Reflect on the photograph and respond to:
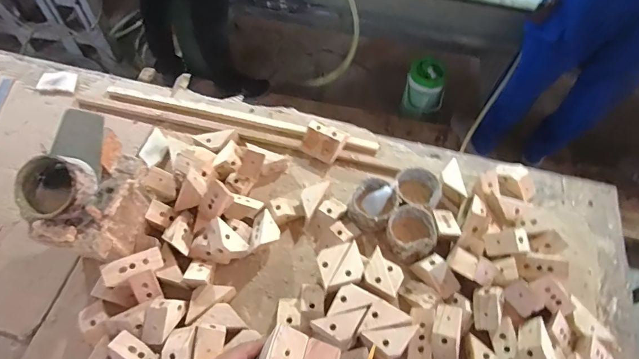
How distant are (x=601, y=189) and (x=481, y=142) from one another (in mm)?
777

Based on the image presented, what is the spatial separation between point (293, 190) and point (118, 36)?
61.47 inches

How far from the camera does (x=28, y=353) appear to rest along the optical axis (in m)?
0.619

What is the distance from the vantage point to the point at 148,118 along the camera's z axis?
2.795 ft

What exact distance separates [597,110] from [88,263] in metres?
1.598

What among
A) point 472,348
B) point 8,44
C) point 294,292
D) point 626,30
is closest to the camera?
point 472,348

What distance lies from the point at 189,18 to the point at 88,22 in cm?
69.0

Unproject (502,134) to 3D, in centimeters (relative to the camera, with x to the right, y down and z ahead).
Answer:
(72.9, -17.7, 161.9)

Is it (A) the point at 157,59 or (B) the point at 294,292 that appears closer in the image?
(B) the point at 294,292

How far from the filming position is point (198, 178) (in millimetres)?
679

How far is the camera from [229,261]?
676mm

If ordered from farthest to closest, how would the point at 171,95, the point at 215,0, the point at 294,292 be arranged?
the point at 215,0
the point at 171,95
the point at 294,292

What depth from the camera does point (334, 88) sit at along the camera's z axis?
1.972 meters

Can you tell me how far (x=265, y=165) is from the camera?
769mm

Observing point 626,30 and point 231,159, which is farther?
point 626,30

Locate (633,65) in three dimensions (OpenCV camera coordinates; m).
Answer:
(0.965, -0.351, 1.248)

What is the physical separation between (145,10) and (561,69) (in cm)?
150.1

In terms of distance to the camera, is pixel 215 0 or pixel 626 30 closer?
pixel 626 30

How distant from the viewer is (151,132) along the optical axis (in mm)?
839

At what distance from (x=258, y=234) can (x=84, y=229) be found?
24.8 centimetres

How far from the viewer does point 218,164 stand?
0.749 m

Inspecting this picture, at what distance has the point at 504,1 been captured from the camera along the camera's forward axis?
4.408ft

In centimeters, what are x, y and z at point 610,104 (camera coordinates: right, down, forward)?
(99.6, -25.8, 139.3)
